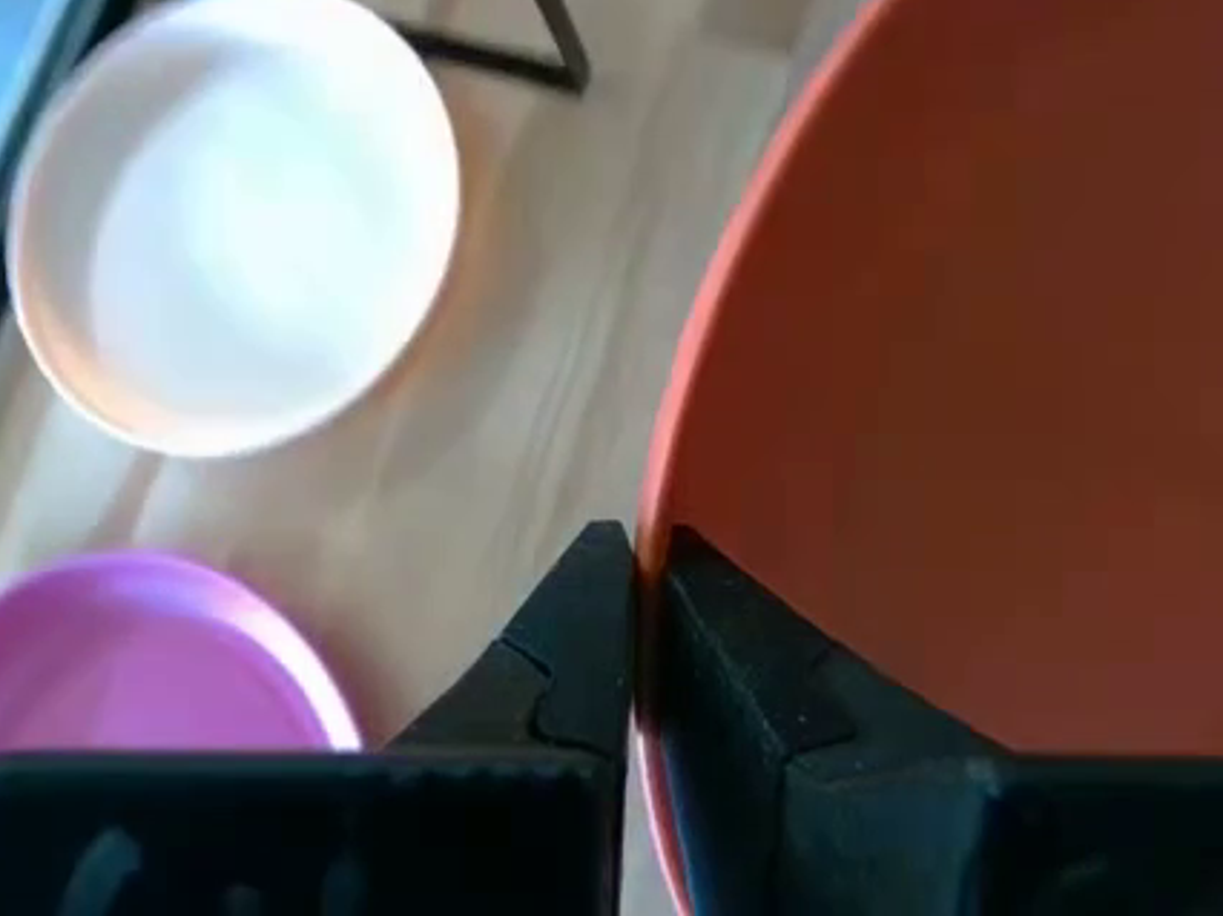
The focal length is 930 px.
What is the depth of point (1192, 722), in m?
0.13
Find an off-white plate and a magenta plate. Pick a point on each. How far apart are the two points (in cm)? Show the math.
Off-white plate: at (233, 211), depth ≈ 37.4 cm
Magenta plate: at (127, 656), depth ≈ 34.6 cm
Offset in the image plane ≈ 17.5 cm
Depth offset = 37.4 − 34.6 = 2.8 cm
Distance = √(offset in the image plane² + depth offset²) = √(17.5² + 2.8²) = 17.7 cm
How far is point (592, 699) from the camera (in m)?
0.07
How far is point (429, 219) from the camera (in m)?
0.35
